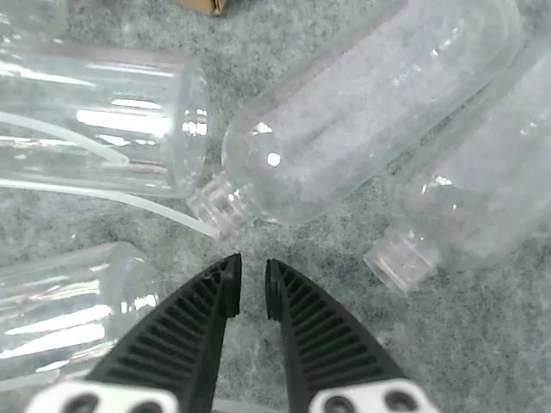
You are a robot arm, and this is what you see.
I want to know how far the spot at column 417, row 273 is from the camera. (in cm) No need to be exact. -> 14 centimetres.
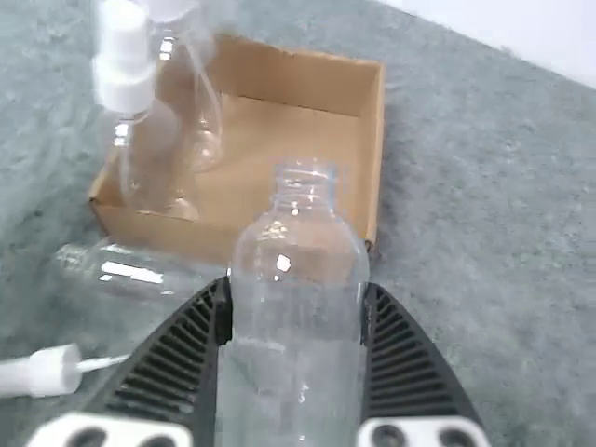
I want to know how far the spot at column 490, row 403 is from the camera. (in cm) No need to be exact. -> 25 centimetres.
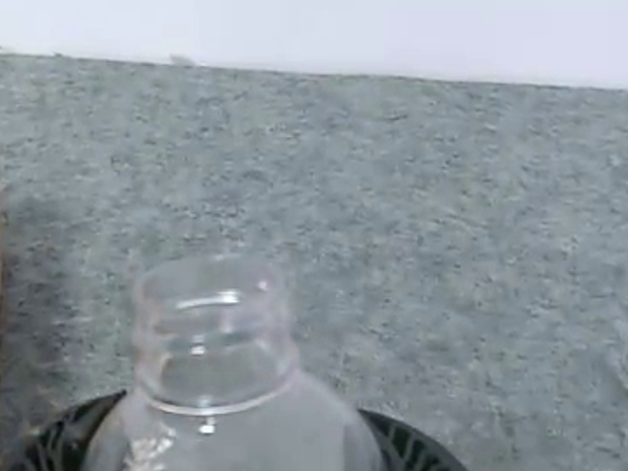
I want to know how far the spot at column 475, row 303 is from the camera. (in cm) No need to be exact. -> 31 centimetres.
